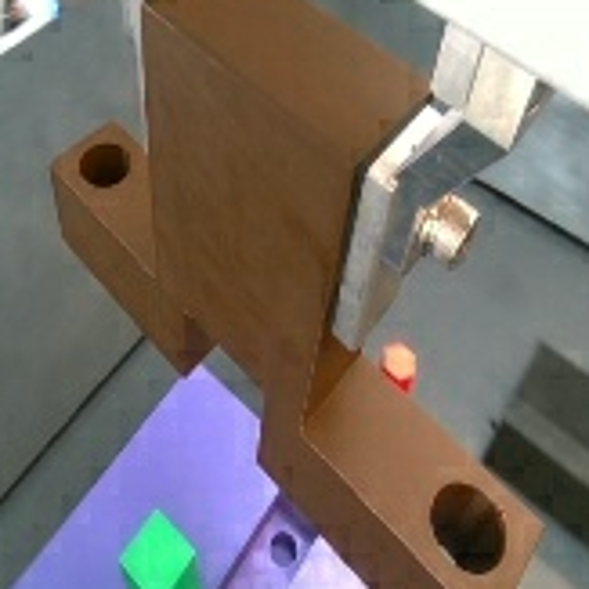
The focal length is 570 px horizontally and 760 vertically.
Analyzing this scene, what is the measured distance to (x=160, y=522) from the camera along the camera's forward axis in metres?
0.30

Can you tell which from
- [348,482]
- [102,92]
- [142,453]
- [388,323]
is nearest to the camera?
[348,482]

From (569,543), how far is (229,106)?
0.41m

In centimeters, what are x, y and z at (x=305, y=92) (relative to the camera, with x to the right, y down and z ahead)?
(0.2, -3.2, 12.3)

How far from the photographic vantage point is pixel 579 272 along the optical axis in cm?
58.3

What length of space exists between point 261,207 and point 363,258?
0.03 meters

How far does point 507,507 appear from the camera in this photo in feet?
0.55

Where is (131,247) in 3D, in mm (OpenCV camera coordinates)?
(-58, -13, 197)

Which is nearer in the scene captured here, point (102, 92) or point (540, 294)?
point (102, 92)

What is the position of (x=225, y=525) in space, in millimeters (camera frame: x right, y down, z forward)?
(-45, 113, 361)

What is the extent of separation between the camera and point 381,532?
0.16 m

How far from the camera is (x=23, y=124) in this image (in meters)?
0.42

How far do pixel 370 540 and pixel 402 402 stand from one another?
34 mm

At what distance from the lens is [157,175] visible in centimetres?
16.3

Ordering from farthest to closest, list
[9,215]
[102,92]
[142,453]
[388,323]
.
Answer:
[388,323], [102,92], [9,215], [142,453]

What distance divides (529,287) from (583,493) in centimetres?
19.0

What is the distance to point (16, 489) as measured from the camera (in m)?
0.41

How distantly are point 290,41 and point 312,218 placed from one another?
0.03m

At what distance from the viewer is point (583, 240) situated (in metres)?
0.59

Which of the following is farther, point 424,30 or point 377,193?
point 424,30

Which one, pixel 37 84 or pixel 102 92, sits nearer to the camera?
pixel 37 84

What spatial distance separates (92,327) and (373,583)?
0.34m

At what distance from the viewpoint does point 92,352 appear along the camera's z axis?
1.492 ft
